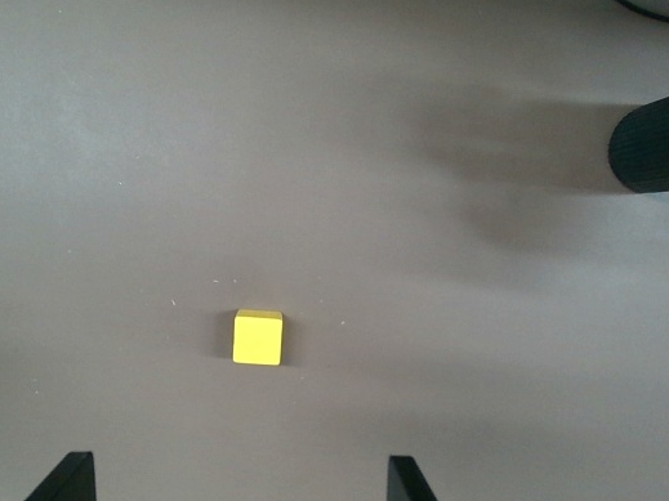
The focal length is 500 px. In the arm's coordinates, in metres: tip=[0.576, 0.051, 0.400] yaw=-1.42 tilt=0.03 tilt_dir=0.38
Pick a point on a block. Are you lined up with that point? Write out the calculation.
Block: pixel (259, 339)
Where the gripper would land: (268, 307)
Error right in the image ≈ -0.009 m
Error up in the image ≈ -0.027 m
Image right, in the arm's axes = (cos(yaw), sin(yaw)) = (cos(-1.42), sin(-1.42)) = (0.150, -0.989)
Image up, in the arm's axes = (-sin(yaw), cos(yaw)) = (0.989, 0.150)
Move = error right · image right + error up · image up = -0.009 · (0.150, -0.989) + (-0.027) · (0.989, 0.150) = (-0.028, 0.005) m
Goal = tip + move = (0.576, 0.051) + (-0.028, 0.005) = (0.548, 0.056) m
Distance to move = √((-0.028)² + 0.005²) = 0.028 m
Lined up (within 0.02 m)? 0.028 ≥ 0.02, so no
